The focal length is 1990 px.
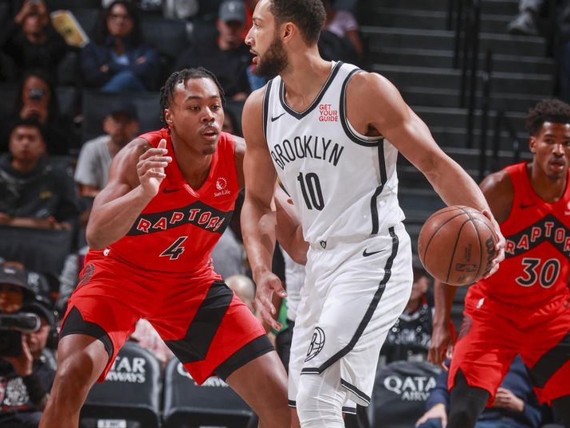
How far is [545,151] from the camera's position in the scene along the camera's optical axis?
35.3ft

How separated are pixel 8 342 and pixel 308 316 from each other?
418 cm

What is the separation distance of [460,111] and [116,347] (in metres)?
10.5

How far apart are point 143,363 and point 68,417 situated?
458cm

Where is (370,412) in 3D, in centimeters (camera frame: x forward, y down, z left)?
(1306, 130, -56)

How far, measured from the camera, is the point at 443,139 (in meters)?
18.4

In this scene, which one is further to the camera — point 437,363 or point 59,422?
point 437,363

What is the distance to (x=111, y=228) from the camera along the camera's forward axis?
8.22 meters

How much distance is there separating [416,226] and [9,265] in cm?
365

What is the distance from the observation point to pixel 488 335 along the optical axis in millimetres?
10489

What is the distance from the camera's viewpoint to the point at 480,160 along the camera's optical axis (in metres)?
16.4

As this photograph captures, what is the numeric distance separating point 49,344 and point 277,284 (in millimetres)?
5882

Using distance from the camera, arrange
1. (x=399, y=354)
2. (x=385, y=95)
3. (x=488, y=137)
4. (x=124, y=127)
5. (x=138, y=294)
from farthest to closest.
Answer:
1. (x=488, y=137)
2. (x=124, y=127)
3. (x=399, y=354)
4. (x=138, y=294)
5. (x=385, y=95)

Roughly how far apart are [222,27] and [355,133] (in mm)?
10952

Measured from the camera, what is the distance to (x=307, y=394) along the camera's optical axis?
7.39 meters

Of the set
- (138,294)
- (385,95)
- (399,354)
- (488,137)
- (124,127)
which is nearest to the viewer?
(385,95)

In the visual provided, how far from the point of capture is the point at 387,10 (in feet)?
69.1

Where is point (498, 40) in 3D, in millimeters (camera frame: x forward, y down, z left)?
(20528, -1794, -2206)

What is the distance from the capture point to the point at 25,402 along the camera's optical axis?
481 inches

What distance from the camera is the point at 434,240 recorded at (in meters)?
7.34

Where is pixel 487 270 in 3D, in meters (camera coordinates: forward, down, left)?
(7.19, 0.20, -0.73)

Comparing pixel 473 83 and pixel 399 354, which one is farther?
pixel 473 83

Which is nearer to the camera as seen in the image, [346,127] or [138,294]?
[346,127]
